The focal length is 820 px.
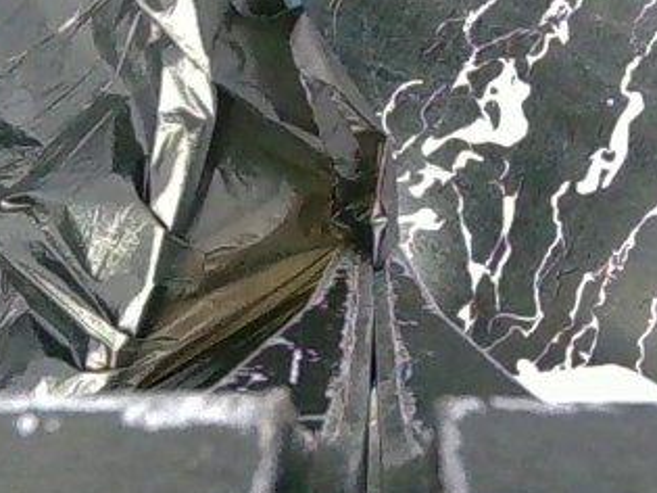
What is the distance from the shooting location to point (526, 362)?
1.261 ft

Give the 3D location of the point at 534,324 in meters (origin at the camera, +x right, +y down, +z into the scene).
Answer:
(0.097, 0.036, 0.383)

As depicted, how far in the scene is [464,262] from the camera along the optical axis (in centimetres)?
38.3

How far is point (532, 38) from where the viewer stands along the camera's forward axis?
0.37 m

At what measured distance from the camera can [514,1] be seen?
0.36m

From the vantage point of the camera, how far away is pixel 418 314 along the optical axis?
108 mm

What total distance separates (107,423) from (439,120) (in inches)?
13.82

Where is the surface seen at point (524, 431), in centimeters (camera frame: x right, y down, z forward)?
(0.9, 0.8, 3.7)

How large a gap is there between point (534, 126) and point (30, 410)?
35.7cm

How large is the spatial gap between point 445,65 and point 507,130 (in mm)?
42

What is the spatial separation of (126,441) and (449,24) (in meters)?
0.36

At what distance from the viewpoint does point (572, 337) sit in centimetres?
38.2

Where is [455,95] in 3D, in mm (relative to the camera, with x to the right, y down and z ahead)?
(59, -70, 373)

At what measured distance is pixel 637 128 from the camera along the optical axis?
0.37 meters

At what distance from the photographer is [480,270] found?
0.38 m

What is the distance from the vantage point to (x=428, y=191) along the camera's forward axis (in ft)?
1.25
